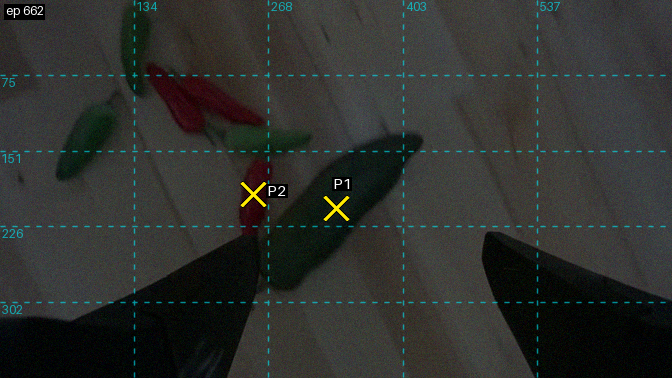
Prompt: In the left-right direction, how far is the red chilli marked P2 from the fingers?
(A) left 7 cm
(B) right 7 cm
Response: (A)

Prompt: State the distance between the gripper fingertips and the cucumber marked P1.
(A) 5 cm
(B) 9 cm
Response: (B)

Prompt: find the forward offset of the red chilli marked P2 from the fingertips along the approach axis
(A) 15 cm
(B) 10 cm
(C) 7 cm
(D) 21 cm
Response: (B)

